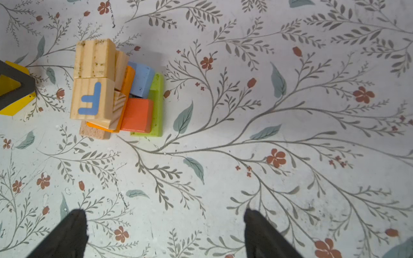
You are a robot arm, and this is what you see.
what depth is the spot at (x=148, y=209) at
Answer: Roughly 0.217 m
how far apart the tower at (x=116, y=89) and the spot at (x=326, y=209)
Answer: Roughly 0.202 m
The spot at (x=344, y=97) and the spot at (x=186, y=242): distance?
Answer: Roughly 0.188 m
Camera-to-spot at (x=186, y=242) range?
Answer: Roughly 0.215 m
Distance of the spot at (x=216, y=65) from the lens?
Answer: Roughly 0.222 m
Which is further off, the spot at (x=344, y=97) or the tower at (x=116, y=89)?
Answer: The spot at (x=344, y=97)
